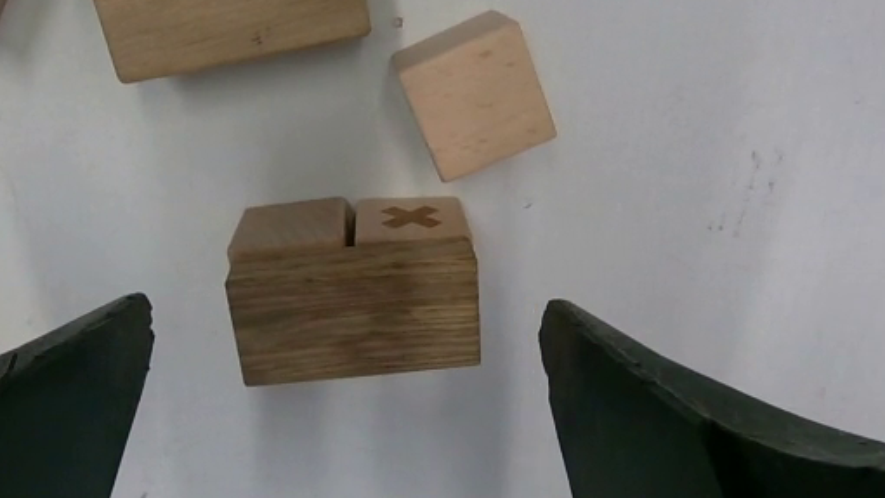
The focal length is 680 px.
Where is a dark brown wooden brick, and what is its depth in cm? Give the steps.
Pixel: (354, 314)
Endpoints: (232, 323), (478, 299)
Size in pixels = √((478 − 232)² + (323 − 299)²) = 247 px
Real size ≈ 5.9 cm
Distance from the camera = focal length × real size / size in pixels = 680 × 5.9 / 247 = 16.2 cm
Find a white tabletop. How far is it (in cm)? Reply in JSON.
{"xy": [734, 75], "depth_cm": 18.5}
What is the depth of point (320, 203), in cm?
19.7
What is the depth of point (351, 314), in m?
0.163
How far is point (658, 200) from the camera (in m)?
0.199
